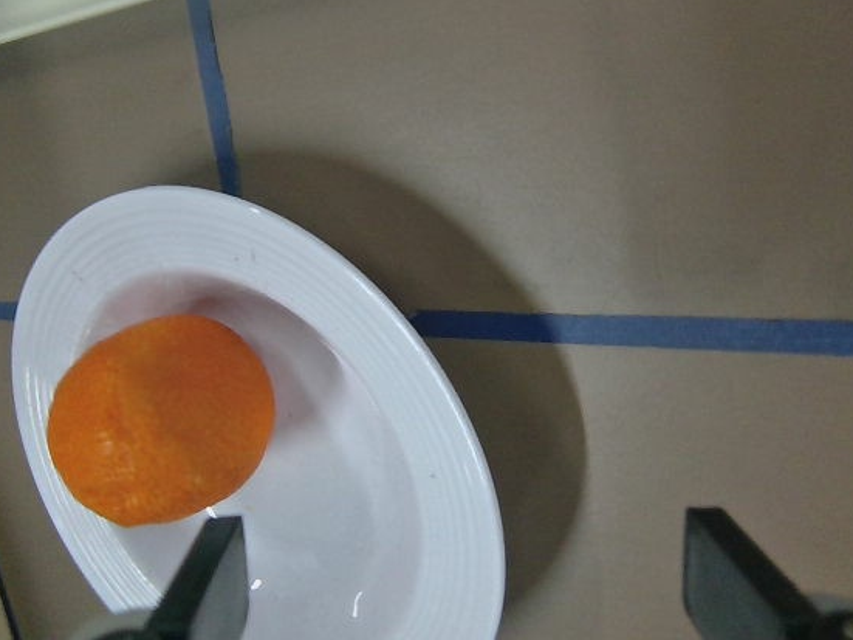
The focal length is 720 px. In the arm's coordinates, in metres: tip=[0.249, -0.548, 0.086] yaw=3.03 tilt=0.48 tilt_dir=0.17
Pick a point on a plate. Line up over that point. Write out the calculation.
Plate: at (367, 507)
Spot straight below the gripper: (558, 391)
Offset right in the image ≈ -0.070 m
Offset up in the image ≈ -0.057 m
Image right, in the arm's axes = (cos(yaw), sin(yaw)) = (cos(3.03), sin(3.03)) = (-0.994, 0.111)
Image up, in the arm's axes = (-sin(yaw), cos(yaw)) = (-0.111, -0.994)
Move = offset right × image right + offset up × image up = -0.070 × (-0.994, 0.111) + (-0.057) × (-0.111, -0.994) = (0.076, 0.049) m
New position = tip + move = (0.249, -0.548) + (0.076, 0.049) = (0.325, -0.499) m
Distance to move = √(0.076² + 0.049²) = 0.090 m
Lined up already (within 0.02 m)? 0.090 ≥ 0.02, so no
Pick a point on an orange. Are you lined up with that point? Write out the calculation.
Orange: at (161, 416)
Spot straight below the gripper: (558, 391)
Offset right in the image ≈ -0.112 m
Offset up in the image ≈ -0.005 m
Image right, in the arm's axes = (cos(yaw), sin(yaw)) = (cos(3.03), sin(3.03)) = (-0.994, 0.111)
Image up, in the arm's axes = (-sin(yaw), cos(yaw)) = (-0.111, -0.994)
Move = offset right × image right + offset up × image up = -0.112 × (-0.994, 0.111) + (-0.005) × (-0.111, -0.994) = (0.112, -0.007) m
New position = tip + move = (0.249, -0.548) + (0.112, -0.007) = (0.361, -0.555) m
Distance to move = √(0.112² + (-0.007)²) = 0.112 m
Lined up (within 0.02 m)? 0.112 ≥ 0.02, so no
